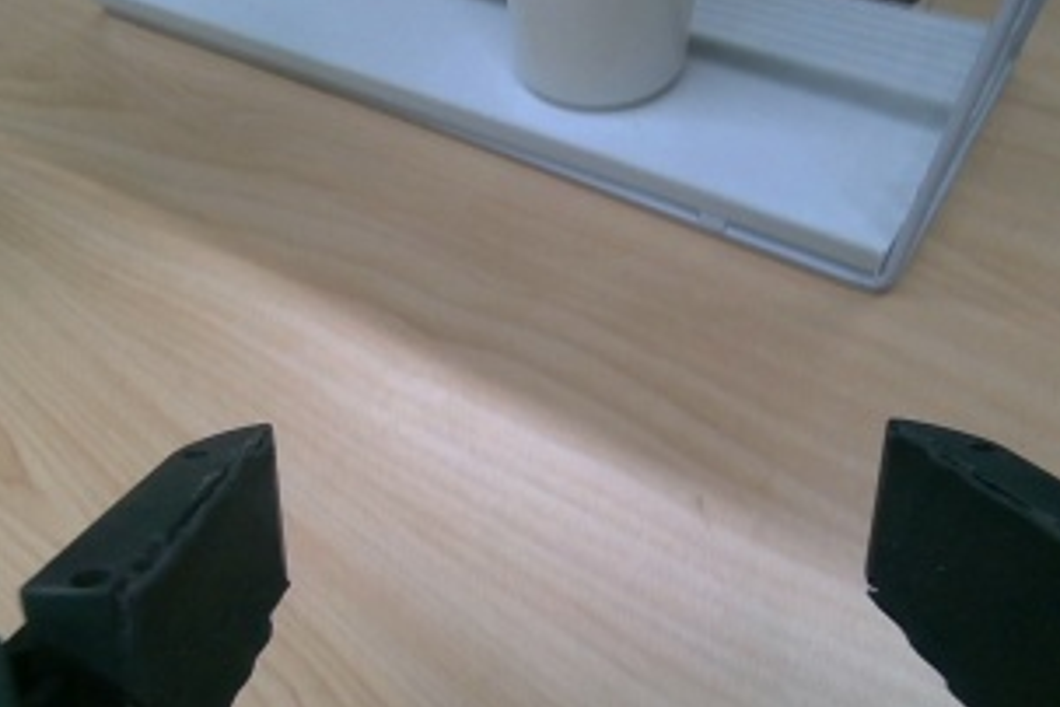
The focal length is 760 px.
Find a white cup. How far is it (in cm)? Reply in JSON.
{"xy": [599, 33], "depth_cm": 25.3}
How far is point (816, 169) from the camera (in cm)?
24.8
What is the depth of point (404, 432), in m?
0.215
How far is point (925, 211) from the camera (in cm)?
23.3
